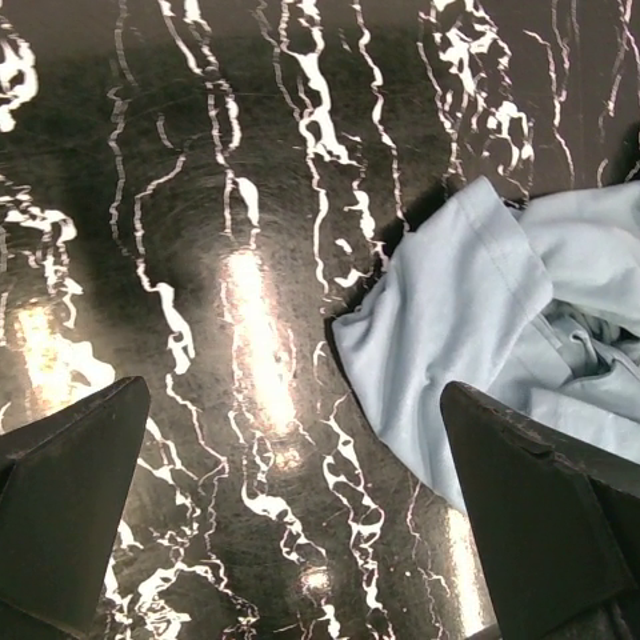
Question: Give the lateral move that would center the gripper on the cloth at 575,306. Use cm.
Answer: 19 centimeters to the right or so.

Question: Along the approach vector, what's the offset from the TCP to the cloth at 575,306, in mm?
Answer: It's 158 millimeters.

